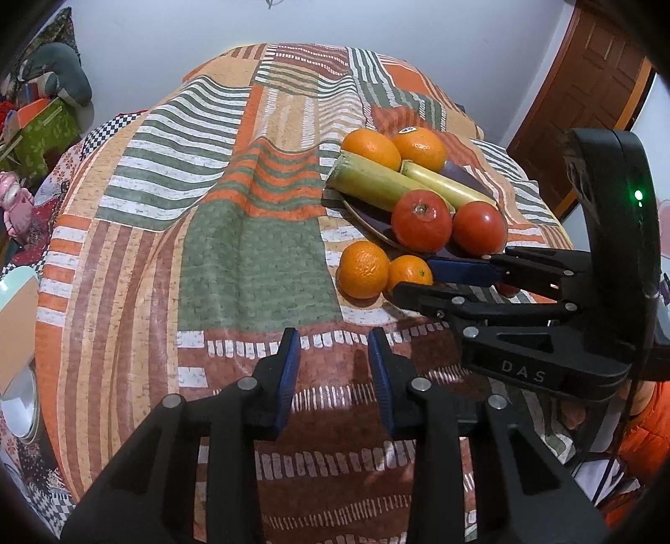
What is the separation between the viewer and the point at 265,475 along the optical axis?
10.2cm

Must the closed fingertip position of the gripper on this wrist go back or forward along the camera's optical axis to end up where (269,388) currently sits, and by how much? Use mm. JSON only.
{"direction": "back", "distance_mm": 53}

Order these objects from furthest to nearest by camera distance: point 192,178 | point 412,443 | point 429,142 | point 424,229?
point 429,142, point 192,178, point 424,229, point 412,443

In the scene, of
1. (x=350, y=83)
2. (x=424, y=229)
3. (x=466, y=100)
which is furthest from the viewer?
(x=466, y=100)

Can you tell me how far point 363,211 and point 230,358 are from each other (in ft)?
0.498

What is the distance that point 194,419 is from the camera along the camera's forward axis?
61mm

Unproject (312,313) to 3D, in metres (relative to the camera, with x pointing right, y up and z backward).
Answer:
(-0.015, -0.027, -0.159)

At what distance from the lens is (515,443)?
1.85 inches

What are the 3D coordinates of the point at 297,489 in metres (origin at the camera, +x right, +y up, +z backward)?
(-0.021, -0.117, -0.098)

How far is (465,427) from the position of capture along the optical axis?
61 mm

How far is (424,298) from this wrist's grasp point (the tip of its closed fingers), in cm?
5.5

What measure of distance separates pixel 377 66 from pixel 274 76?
0.325 m

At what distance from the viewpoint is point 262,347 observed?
141 millimetres

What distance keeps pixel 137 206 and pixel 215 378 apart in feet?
0.565

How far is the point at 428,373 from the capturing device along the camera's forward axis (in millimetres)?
148

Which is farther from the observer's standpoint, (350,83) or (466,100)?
(466,100)

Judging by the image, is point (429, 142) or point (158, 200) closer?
point (158, 200)

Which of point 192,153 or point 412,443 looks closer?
point 412,443

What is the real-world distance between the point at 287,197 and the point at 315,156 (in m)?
0.066

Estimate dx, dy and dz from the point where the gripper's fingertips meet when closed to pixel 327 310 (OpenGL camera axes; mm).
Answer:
(-5, 9, -32)

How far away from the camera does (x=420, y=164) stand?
0.248 m

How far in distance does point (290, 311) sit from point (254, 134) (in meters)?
0.236

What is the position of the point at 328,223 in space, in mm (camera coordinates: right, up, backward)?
(-6, 38, -212)

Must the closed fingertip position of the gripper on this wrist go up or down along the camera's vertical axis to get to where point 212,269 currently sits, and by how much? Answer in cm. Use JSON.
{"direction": "up", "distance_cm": 3.5}

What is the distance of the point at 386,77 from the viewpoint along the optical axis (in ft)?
1.569

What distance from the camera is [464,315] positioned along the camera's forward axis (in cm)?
11.1

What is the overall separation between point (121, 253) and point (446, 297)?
24.3 centimetres
